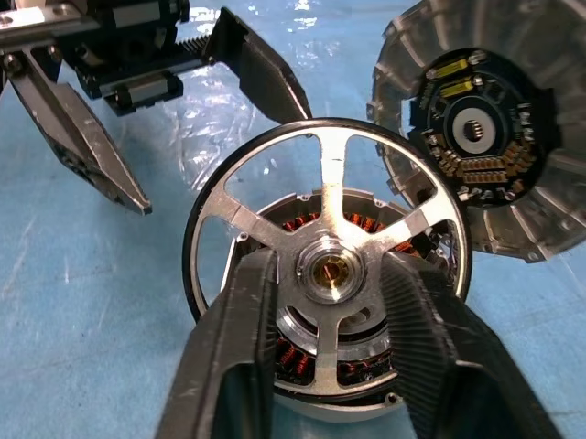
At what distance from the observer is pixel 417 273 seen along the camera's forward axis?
0.079 meters

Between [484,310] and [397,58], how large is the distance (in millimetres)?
120

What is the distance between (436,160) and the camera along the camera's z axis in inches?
5.32

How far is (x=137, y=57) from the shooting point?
0.549 ft

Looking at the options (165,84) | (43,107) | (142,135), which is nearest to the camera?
(43,107)

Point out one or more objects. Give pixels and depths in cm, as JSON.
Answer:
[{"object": "spoked rotor", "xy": [325, 274], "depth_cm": 10.0}]

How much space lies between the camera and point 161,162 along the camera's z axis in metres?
0.229

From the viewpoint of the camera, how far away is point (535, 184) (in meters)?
0.106

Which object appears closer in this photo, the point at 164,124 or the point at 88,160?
the point at 88,160

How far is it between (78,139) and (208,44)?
0.094 meters

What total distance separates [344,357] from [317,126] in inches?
2.69

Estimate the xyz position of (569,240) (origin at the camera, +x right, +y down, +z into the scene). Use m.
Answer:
(0.079, 0.006, 0.100)

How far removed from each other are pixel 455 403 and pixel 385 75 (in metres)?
0.117

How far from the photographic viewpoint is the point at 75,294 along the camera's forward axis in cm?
16.8

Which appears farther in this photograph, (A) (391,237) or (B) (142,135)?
(B) (142,135)

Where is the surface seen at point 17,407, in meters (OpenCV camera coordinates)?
(-0.106, 0.073, 0.137)

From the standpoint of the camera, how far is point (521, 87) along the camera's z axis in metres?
0.100

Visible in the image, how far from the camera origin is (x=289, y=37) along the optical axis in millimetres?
346
